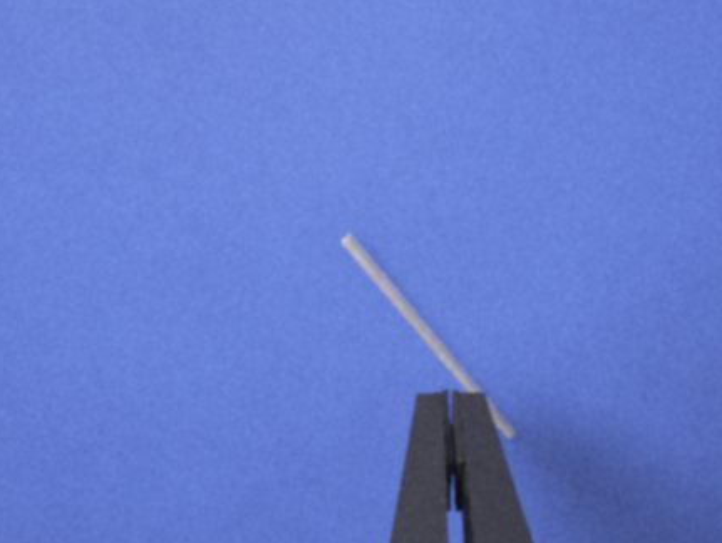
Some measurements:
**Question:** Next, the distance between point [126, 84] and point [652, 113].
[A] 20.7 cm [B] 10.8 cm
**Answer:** [B] 10.8 cm

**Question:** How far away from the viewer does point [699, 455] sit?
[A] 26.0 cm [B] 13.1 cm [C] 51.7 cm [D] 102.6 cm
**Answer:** [B] 13.1 cm

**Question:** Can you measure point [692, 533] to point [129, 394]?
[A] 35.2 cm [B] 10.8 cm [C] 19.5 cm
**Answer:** [C] 19.5 cm

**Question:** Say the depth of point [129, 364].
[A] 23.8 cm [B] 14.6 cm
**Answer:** [B] 14.6 cm

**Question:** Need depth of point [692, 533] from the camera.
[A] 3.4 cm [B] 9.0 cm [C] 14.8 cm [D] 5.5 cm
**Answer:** [C] 14.8 cm

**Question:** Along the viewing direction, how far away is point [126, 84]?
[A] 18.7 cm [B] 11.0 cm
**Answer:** [B] 11.0 cm

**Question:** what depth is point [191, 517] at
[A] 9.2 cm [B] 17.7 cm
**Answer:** [B] 17.7 cm

